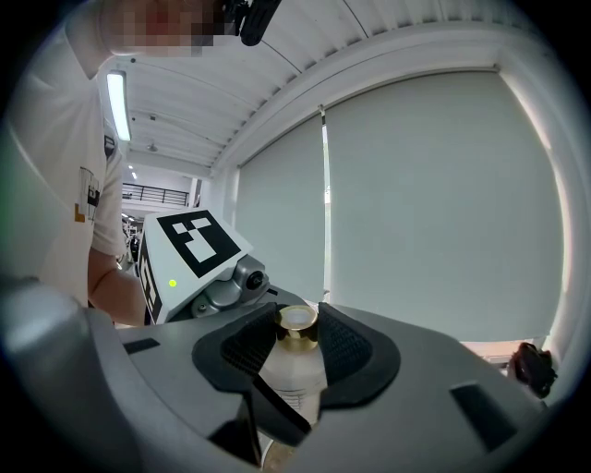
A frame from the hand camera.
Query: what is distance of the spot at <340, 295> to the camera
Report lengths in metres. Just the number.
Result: 0.979
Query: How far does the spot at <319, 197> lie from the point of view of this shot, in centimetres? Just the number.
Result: 115.5
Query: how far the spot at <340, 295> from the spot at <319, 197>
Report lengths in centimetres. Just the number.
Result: 80.4
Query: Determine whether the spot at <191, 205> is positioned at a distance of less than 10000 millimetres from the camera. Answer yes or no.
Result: yes
